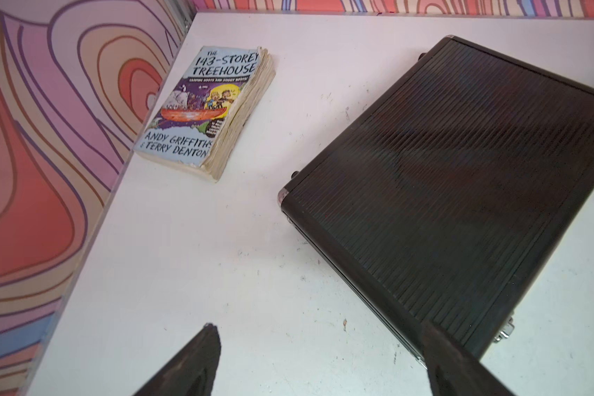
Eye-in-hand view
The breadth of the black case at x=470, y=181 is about 0.210 meters.
